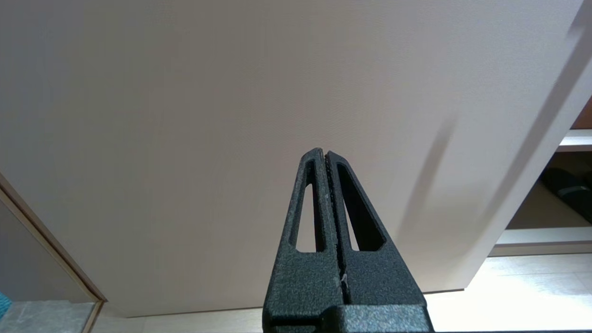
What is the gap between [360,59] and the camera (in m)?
0.419

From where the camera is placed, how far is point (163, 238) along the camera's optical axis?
0.625 m

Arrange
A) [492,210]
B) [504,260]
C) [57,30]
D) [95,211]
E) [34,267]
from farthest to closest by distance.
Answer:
1. [504,260]
2. [34,267]
3. [492,210]
4. [95,211]
5. [57,30]

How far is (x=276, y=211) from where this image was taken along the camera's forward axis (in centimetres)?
59.5

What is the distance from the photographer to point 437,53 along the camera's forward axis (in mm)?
420

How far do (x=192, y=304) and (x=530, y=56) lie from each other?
2.862 ft

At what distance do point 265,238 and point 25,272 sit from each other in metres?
0.637

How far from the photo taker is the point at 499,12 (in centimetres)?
39.4

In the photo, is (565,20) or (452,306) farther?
(452,306)

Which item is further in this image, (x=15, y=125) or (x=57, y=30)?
(x=15, y=125)

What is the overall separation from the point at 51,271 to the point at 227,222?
1.658 ft

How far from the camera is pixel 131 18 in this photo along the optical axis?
1.214 feet

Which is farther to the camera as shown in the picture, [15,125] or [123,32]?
[15,125]

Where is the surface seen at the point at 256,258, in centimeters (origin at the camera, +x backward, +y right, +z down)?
(-68.7, -8.9, 20.5)

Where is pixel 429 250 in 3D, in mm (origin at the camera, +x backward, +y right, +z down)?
(-716, 310, 196)

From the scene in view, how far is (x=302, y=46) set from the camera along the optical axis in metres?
0.403

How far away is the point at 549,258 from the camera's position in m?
0.926

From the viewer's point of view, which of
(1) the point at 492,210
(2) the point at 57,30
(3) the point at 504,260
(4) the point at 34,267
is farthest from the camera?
(3) the point at 504,260

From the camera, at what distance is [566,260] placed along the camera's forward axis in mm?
920

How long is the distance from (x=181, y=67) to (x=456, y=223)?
60.6 centimetres

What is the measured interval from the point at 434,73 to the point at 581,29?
195mm

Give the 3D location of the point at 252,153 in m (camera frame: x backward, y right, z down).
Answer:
(-0.504, -0.072, -0.022)

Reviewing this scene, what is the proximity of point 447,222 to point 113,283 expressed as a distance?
2.519 feet
